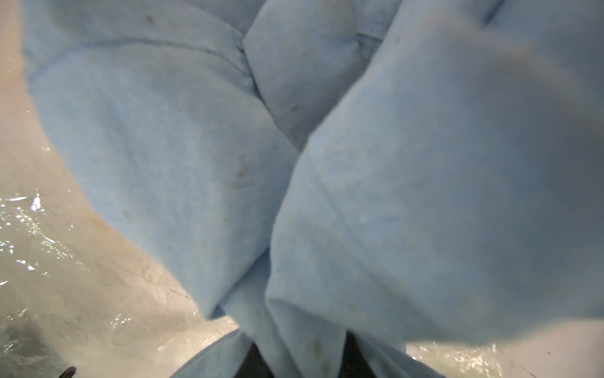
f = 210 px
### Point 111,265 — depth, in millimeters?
196 millimeters.

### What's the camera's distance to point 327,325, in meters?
Around 0.069 meters.

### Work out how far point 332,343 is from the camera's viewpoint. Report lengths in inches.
2.6 inches, roughly.

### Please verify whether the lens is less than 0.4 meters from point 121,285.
yes

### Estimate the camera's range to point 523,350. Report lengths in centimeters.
14.7 centimeters.

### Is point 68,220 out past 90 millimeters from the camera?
yes

